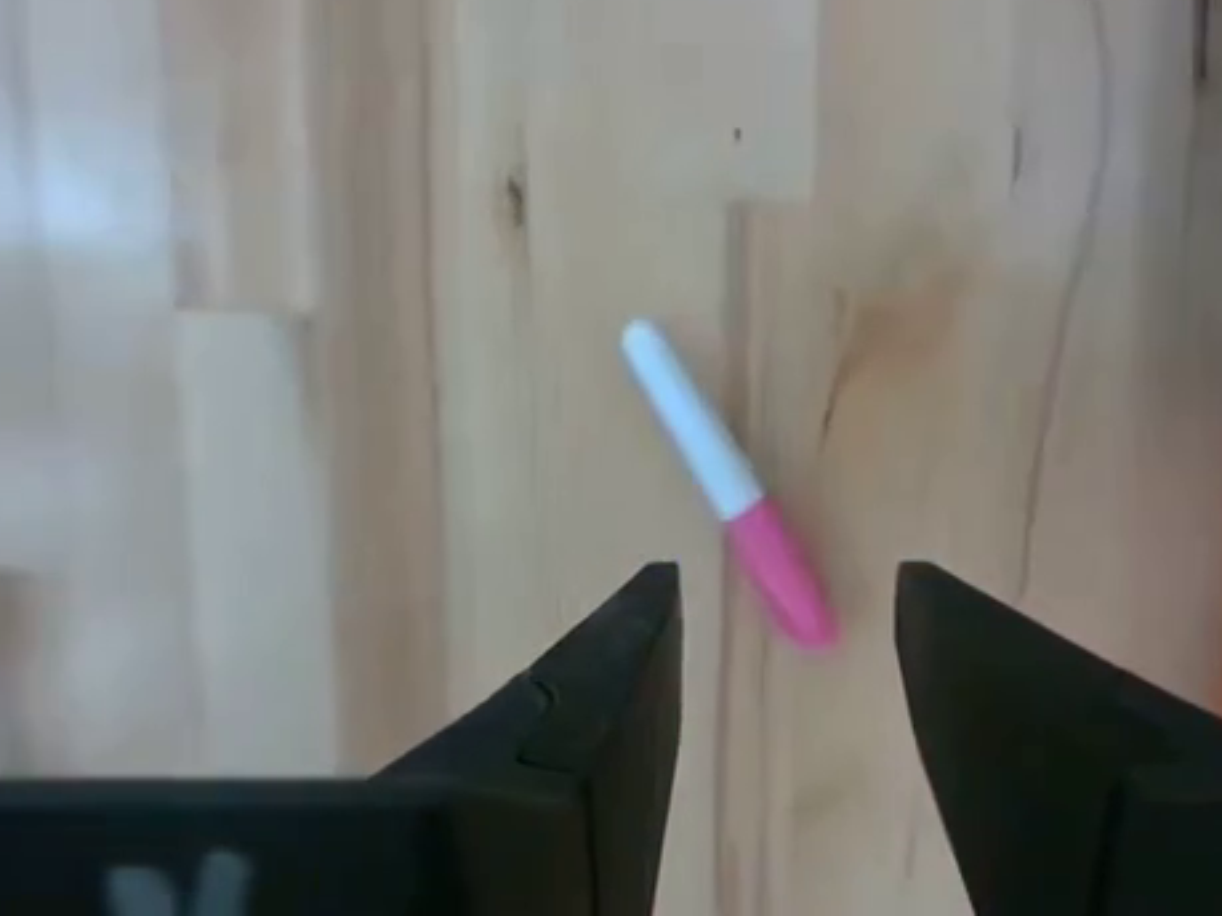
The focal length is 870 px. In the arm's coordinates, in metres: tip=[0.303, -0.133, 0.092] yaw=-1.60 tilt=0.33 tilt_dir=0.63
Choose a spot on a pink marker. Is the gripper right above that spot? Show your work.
Pink marker: pixel (765, 547)
Going straight down, the gripper lands at: (836, 477)
Offset right in the image ≈ -0.015 m
Offset up in the image ≈ -0.015 m
Image right, in the arm's axes = (cos(yaw), sin(yaw)) = (cos(-1.60), sin(-1.60)) = (-0.029, -1.000)
Image up, in the arm's axes = (-sin(yaw), cos(yaw)) = (1.000, -0.029)
Move = offset right × image right + offset up × image up = -0.015 × (-0.029, -1.000) + (-0.015) × (1.000, -0.029) = (-0.015, 0.015) m
New position = tip + move = (0.303, -0.133) + (-0.015, 0.015) = (0.288, -0.118) m
Length of the move = √((-0.015)² + 0.015²) = 0.021 m
Lined up (within 0.02 m)? 0.021 ≥ 0.02, so no
